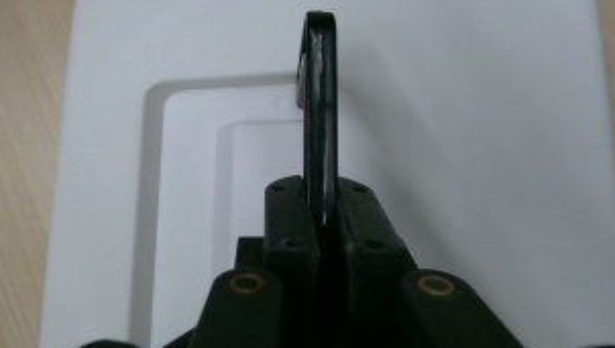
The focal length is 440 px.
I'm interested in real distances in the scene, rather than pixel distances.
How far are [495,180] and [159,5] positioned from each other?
163 mm

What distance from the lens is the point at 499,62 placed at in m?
0.188

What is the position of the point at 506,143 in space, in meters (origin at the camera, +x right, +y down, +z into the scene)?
(0.078, -0.012, 0.182)

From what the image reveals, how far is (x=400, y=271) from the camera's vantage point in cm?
7.6

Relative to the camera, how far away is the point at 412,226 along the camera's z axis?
0.177 meters

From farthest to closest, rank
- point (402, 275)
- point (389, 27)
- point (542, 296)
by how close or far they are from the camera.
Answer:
1. point (389, 27)
2. point (542, 296)
3. point (402, 275)

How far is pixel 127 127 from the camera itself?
18.9 centimetres

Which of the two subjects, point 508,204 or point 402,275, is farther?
point 508,204

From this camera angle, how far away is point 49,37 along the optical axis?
0.695 ft

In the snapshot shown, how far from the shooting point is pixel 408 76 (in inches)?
7.44

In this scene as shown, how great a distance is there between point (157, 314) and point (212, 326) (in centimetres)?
13.2

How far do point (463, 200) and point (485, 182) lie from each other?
0.011 m

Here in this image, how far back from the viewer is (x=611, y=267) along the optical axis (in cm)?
17.2

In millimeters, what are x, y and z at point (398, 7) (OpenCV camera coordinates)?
(39, -72, 195)

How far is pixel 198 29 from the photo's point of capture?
7.70 inches

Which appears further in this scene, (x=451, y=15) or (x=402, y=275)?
(x=451, y=15)

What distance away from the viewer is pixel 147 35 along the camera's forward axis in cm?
19.6

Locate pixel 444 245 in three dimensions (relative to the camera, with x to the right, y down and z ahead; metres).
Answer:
(0.052, 0.028, 0.175)

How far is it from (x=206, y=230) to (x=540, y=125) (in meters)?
0.141

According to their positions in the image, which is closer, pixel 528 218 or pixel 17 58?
pixel 528 218

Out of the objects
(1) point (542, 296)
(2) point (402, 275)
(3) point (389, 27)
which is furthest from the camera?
(3) point (389, 27)

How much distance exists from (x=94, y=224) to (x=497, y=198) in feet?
0.543

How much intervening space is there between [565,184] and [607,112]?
3.4 cm
